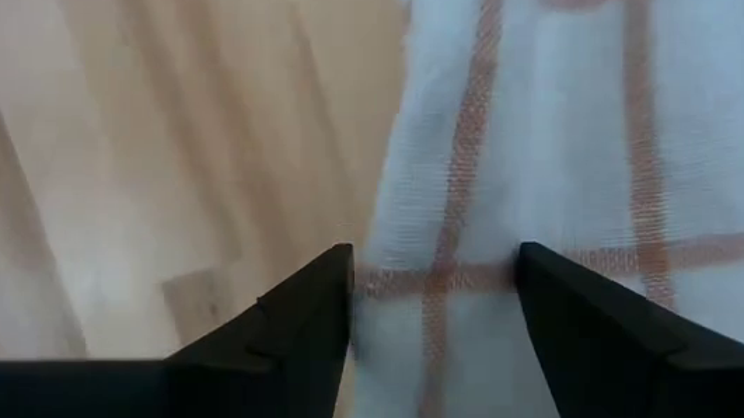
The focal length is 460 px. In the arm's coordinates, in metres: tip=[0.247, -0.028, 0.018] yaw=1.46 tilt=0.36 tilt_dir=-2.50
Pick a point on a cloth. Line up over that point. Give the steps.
Cloth: at (621, 131)
Spot straight below the gripper: (457, 239)
Gap right in the picture ≈ 0.044 m
Gap up in the picture ≈ 0.032 m
Picture right, in the arm's axes = (cos(yaw), sin(yaw)) = (cos(1.46), sin(1.46)) = (0.111, 0.994)
Picture up, in the arm's axes = (-sin(yaw), cos(yaw)) = (-0.994, 0.111)
Move = gap right × picture right + gap up × picture up = 0.044 × (0.111, 0.994) + 0.032 × (-0.994, 0.111) = (-0.027, 0.047) m
New position = tip + move = (0.247, -0.028) + (-0.027, 0.047) = (0.220, 0.019) m
Distance to move = √((-0.027)² + 0.047²) = 0.054 m
Lined up before moving (within 0.02 m)? 0.054 ≥ 0.02, so no
